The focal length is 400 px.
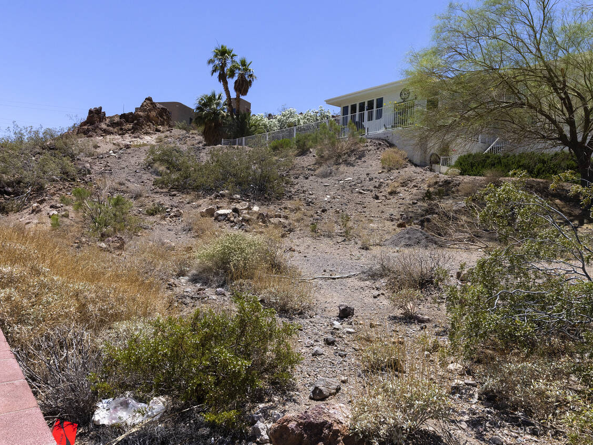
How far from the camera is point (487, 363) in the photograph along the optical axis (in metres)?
3.63

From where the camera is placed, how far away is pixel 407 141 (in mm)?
19759

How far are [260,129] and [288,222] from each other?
20.2 meters

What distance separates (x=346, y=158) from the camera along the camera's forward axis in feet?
66.3

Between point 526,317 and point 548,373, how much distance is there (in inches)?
17.4

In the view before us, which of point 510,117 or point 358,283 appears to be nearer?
point 358,283

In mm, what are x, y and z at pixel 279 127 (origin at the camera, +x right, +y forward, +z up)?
(-1502, 35837, 8423)

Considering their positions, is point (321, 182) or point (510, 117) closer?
point (510, 117)

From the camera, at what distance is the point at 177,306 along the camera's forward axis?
5.27m

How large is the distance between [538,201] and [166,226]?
1065 cm

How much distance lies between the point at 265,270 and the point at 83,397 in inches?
165

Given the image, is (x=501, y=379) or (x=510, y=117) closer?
(x=501, y=379)

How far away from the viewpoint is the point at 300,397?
3.32 m

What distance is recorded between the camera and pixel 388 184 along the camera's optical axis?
1639 cm

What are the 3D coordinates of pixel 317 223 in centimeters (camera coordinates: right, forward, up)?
(68, 1339, -4)

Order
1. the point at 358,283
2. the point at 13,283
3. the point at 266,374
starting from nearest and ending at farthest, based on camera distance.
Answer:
the point at 266,374 < the point at 13,283 < the point at 358,283

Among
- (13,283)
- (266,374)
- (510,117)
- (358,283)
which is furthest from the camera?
(510,117)

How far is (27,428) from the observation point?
82.9 inches

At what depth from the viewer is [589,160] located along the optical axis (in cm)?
1349

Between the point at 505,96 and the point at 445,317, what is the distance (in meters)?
11.5

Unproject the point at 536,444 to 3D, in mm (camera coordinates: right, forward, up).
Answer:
(1575, 2652, -1452)

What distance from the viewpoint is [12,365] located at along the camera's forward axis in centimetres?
278

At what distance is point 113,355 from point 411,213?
11982mm
